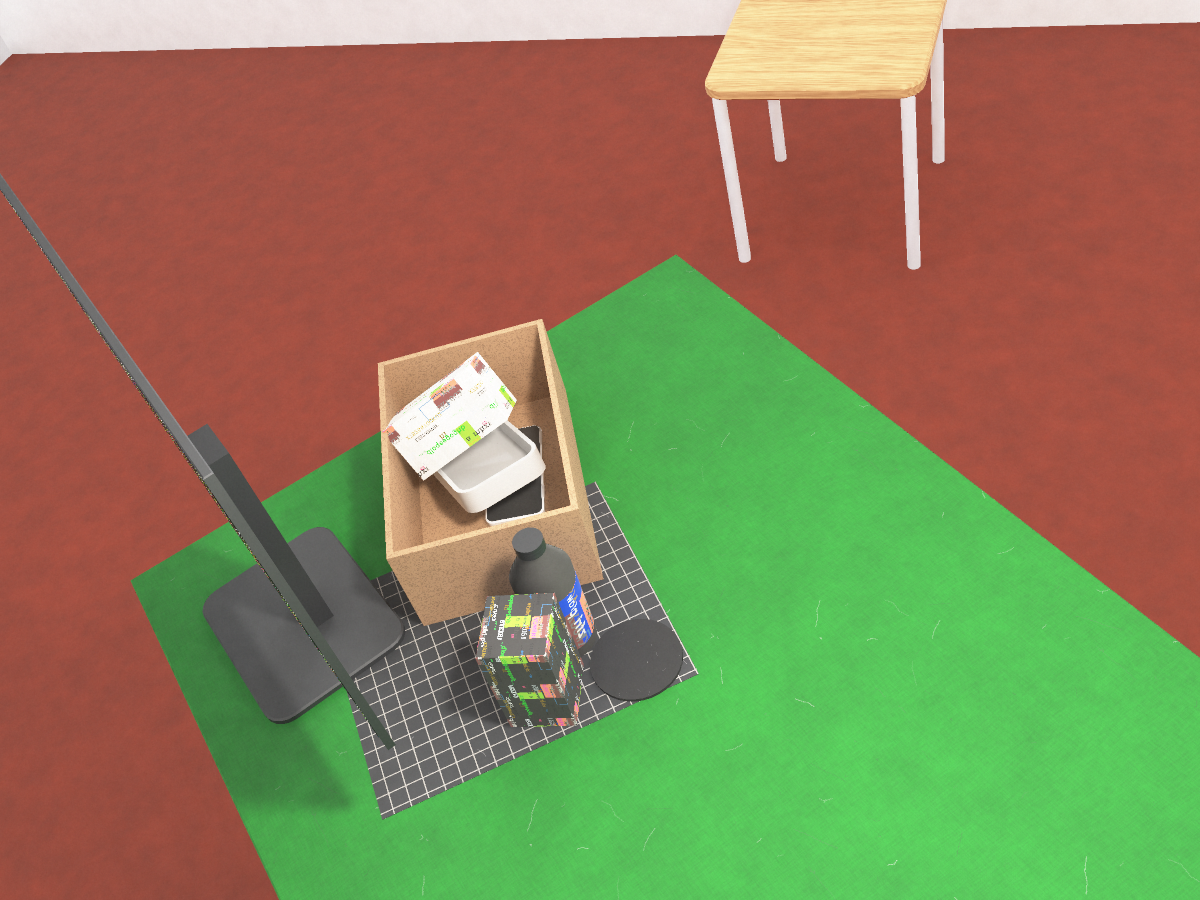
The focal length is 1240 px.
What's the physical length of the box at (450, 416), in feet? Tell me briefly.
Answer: Approximately 0.4ft.
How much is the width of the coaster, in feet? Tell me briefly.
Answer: Looks like 0.3ft.
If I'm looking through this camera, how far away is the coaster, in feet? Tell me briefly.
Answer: Its depth is about 4.1ft.
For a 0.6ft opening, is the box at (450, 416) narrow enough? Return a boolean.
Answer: True
